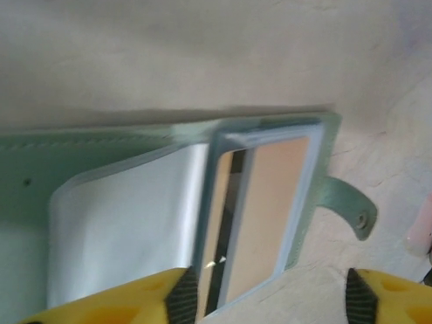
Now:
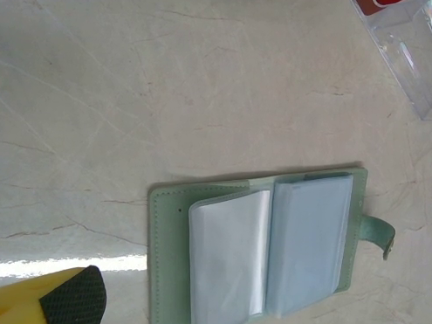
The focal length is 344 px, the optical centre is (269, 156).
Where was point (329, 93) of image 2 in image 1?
[308, 5]
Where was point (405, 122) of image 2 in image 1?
[389, 57]
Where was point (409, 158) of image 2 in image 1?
[385, 104]
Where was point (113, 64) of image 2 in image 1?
out of view
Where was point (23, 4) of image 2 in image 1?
out of view
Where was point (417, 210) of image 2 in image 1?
[380, 165]
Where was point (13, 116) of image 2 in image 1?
out of view
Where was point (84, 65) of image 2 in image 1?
out of view
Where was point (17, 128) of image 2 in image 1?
out of view
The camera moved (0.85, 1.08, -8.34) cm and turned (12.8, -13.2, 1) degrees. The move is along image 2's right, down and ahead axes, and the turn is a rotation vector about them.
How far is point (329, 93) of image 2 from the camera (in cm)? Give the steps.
Match in image 1: (308, 5)
Lens distortion: small
Corrected for the turn = (308, 5) rotated by (-12.8, 13.2, -1) degrees = (384, 83)
Disparity in x = 384 - 329 = 55 px
Pixels from centre = 384 - 269 = 115 px
Depth = (focal length × move right - pixels from centre × move ahead) / disparity = (344 × 0.85 - 115 × (-8.34)) / 55 = (292.4 - (-959.1)) / 55 = 1251.5 / 55 = 22.8 cm
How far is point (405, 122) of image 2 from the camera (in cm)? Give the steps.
Match in image 1: (389, 57)
Lens distortion: small
Corrected for the turn = (389, 57) rotated by (-12.8, 13.2, -1) degrees = (479, 127)
Disparity in x = 479 - 405 = 74 px
Pixels from centre = 479 - 269 = 210 px
Depth = (focal length × move right - pixels from centre × move ahead) / disparity = (344 × 0.85 - 210 × (-8.34)) / 74 = (292.4 - (-1751.4)) / 74 = 2043.8 / 74 = 27.6 cm
